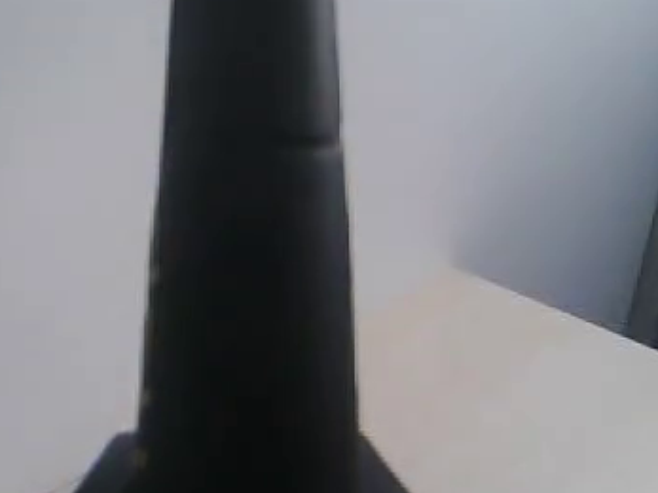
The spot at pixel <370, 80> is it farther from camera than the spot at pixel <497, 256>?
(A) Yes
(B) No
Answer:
B
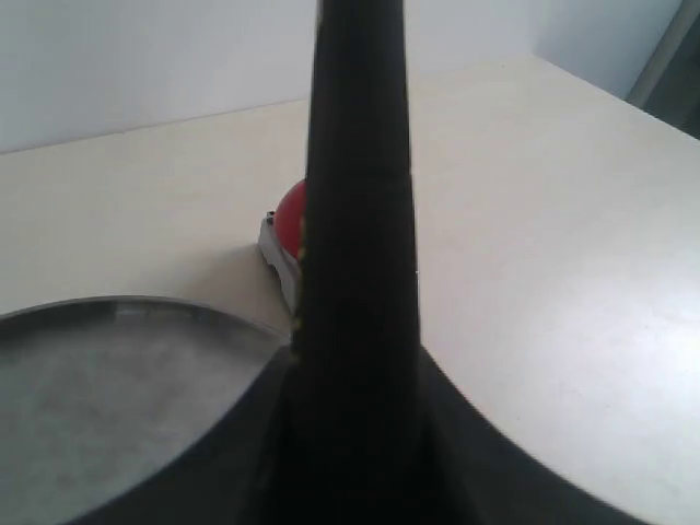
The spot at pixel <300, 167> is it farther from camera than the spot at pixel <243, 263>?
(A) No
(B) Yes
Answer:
B
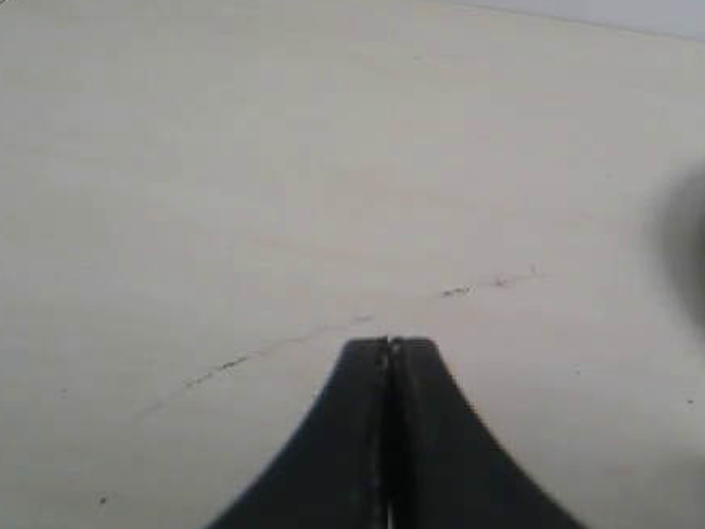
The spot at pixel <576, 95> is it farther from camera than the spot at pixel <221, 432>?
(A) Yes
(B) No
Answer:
A
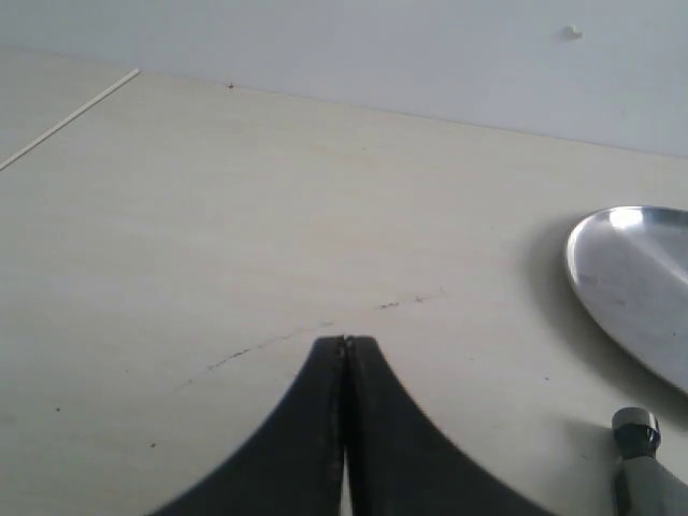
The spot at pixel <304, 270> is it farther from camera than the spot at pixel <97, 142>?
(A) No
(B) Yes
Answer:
A
